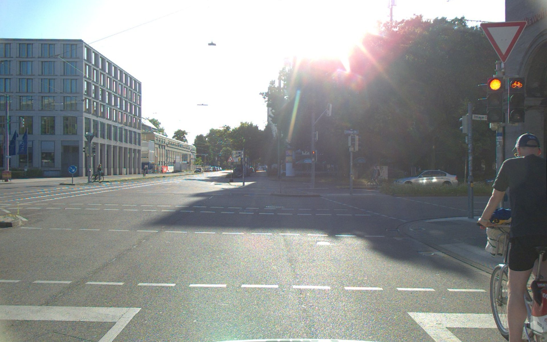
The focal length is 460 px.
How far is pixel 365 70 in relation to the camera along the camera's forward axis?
42856 millimetres

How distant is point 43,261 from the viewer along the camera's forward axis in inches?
296

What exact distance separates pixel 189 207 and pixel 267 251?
9.36 m

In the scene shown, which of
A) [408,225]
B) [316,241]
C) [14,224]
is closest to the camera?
[316,241]

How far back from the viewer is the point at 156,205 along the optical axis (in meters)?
18.4

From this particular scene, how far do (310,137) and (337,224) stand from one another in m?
32.2

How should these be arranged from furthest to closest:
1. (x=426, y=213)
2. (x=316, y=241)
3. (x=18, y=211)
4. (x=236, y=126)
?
(x=236, y=126) > (x=426, y=213) > (x=18, y=211) > (x=316, y=241)

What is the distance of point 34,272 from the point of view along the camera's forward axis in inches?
265

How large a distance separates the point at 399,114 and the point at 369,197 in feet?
69.8

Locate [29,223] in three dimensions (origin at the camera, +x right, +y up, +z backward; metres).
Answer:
(-6.61, -1.39, -12.22)

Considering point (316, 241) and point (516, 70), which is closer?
point (316, 241)

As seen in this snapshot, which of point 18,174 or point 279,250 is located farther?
point 18,174

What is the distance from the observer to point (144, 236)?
10500 mm

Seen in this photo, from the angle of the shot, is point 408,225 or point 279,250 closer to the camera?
point 279,250

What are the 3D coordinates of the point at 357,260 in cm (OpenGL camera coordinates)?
(142, -157, -821)

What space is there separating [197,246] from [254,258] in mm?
1709

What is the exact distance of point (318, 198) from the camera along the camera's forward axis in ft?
76.1

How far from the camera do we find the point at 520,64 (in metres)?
13.7

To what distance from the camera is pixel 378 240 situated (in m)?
10.6

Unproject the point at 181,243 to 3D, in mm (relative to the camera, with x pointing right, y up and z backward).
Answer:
(-2015, -1496, -9641)

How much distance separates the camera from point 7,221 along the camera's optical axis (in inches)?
449

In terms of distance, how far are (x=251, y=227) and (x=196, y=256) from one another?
4.02 meters

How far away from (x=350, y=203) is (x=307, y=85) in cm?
2762
